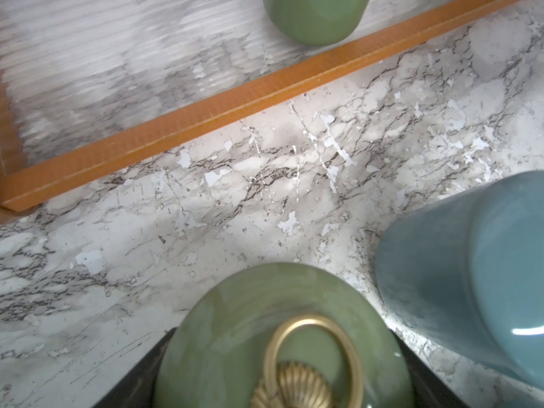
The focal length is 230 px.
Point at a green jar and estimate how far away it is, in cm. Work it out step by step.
Location: (317, 21)
Edges: (273, 22), (359, 22)
Size in pixels = 359 - 273 = 86 px
Actual size: about 5.8 cm
Depth = focal length * actual size / size in pixels = 230 * 5.8 / 86 = 15.5 cm
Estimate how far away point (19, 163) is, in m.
0.142
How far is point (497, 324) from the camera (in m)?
0.073
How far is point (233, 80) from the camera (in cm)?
17.2
